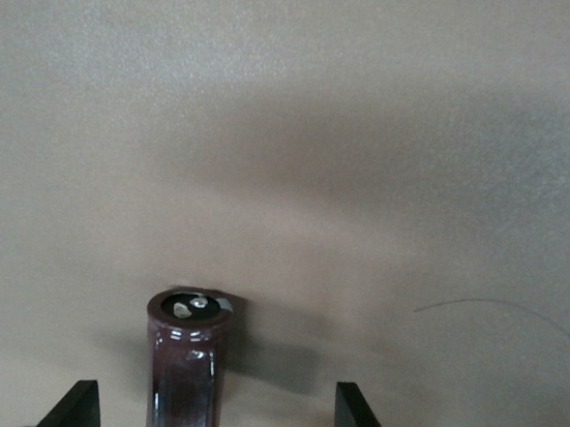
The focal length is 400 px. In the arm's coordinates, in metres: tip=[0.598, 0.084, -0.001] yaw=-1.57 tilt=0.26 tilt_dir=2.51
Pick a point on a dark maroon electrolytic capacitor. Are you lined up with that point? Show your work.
Dark maroon electrolytic capacitor: at (185, 384)
Going straight down, the gripper lands at: (217, 404)
Error right in the picture ≈ -0.005 m
Error up in the picture ≈ 0.024 m
Picture right, in the arm's axes = (cos(yaw), sin(yaw)) = (cos(-1.57), sin(-1.57)) = (0.001, -1.000)
Picture up, in the arm's axes = (-sin(yaw), cos(yaw)) = (1.000, 0.001)
Move = error right * picture right + error up * picture up = -0.005 * (0.001, -1.000) + 0.024 * (1.000, 0.001) = (0.024, 0.005) m
Goal = tip + move = (0.598, 0.084) + (0.024, 0.005) = (0.622, 0.089) m
Length of the move = sqrt(0.024^2 + 0.005^2) = 0.025 m
Lined up (within 0.02 m)? 0.025 >= 0.02, so no
